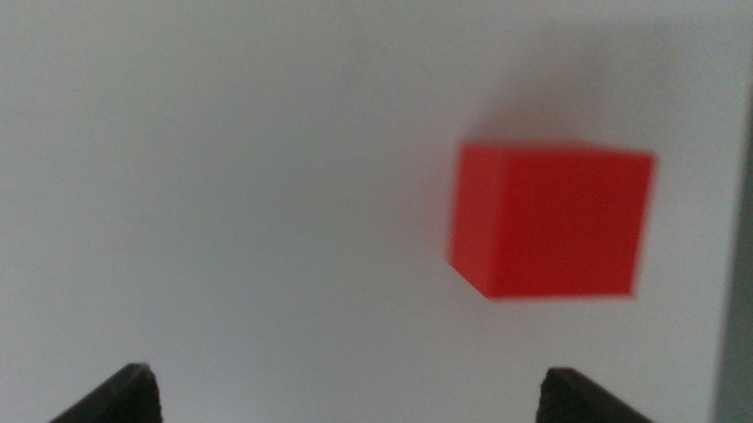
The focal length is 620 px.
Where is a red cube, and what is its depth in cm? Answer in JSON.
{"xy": [552, 221], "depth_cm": 19.6}
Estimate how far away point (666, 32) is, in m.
0.23
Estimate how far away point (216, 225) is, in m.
0.24
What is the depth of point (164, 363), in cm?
24.6
